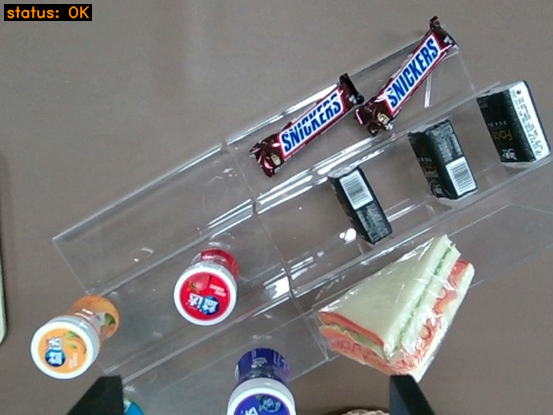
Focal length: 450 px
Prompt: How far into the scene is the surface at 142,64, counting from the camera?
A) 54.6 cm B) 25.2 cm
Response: A) 54.6 cm

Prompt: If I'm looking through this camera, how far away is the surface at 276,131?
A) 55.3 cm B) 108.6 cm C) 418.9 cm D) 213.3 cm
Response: A) 55.3 cm

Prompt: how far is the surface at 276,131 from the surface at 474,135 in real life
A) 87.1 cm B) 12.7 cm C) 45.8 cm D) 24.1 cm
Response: D) 24.1 cm

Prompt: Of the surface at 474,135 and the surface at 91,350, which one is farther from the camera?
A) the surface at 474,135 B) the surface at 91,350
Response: A) the surface at 474,135

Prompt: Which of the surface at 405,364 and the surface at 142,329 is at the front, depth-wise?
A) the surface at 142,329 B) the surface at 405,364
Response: B) the surface at 405,364

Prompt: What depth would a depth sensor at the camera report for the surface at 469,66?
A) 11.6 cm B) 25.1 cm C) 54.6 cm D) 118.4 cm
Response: C) 54.6 cm

